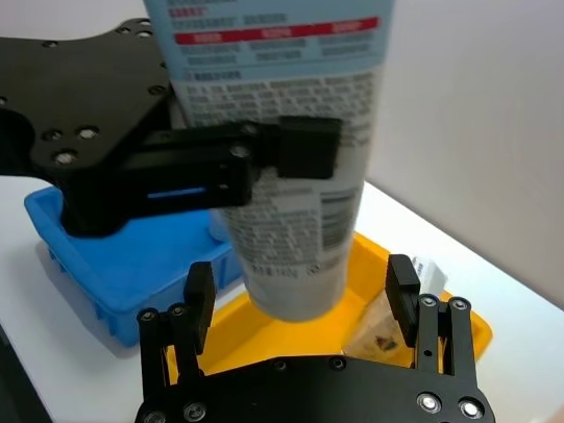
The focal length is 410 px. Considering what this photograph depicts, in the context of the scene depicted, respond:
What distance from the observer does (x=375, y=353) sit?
1.204 feet

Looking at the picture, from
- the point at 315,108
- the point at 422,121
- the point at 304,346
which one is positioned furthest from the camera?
the point at 422,121

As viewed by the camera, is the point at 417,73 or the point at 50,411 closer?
the point at 50,411

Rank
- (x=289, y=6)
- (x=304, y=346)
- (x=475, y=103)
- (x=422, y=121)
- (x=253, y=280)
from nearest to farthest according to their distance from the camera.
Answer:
(x=289, y=6), (x=253, y=280), (x=304, y=346), (x=475, y=103), (x=422, y=121)

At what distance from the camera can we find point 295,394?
9.1cm

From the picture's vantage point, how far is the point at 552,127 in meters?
0.422

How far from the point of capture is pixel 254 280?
0.168m

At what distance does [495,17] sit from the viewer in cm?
41.4

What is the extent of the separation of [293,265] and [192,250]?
0.329 meters

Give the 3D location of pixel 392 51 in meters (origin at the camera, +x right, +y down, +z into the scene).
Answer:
(0.139, -0.202, 0.512)

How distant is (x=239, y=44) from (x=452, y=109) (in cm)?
45.4

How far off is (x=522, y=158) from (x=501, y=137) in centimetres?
3.3

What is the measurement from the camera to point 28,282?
405mm

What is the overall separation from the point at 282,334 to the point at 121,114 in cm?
32.0

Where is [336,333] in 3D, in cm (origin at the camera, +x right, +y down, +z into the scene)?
(5.4, 12.3, 41.1)

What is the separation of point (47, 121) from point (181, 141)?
0.038 metres

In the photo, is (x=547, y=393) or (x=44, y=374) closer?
(x=44, y=374)

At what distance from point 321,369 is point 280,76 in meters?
0.080

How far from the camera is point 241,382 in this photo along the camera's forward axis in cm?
9.6

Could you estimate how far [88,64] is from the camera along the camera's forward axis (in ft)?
0.456

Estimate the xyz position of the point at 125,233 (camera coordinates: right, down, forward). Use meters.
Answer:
(-0.179, 0.026, 0.468)

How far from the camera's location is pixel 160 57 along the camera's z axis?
142mm

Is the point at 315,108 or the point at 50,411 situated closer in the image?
the point at 315,108
